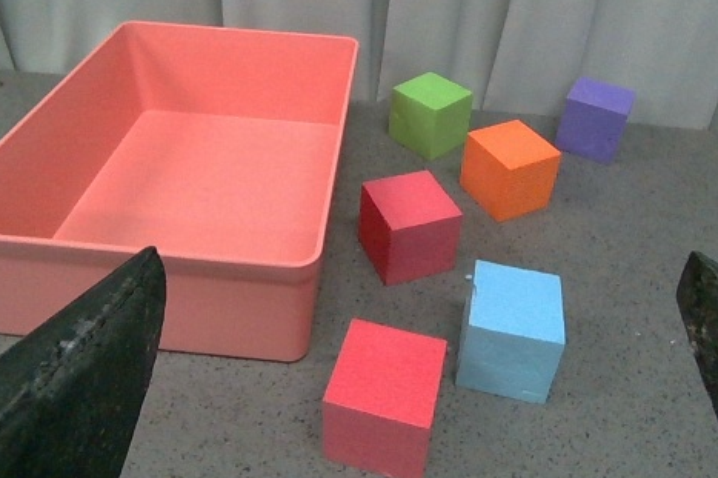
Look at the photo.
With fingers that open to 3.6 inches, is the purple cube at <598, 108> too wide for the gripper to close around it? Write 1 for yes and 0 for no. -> 0
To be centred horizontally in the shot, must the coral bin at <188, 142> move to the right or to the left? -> right
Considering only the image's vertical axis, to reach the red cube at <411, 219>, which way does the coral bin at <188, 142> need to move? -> down
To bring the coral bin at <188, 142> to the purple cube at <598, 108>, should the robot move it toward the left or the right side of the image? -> right
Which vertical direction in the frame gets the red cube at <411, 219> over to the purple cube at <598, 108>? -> up
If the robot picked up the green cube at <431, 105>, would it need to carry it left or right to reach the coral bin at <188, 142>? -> left
